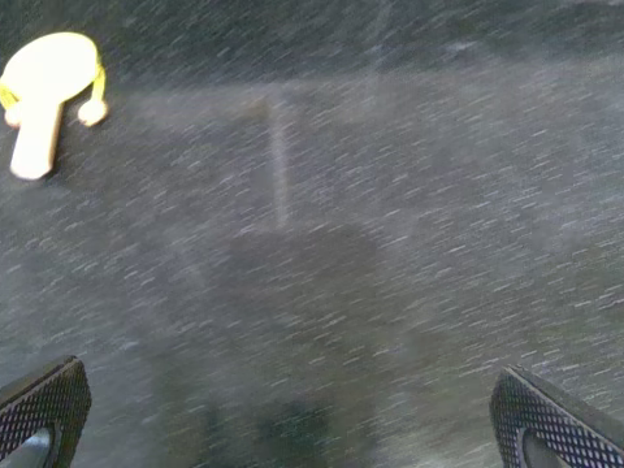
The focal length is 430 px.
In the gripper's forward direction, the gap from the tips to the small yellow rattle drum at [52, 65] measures 7.5 in.
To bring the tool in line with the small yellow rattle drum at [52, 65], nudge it left.
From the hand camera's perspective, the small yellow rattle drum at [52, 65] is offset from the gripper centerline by 1.8 in up.
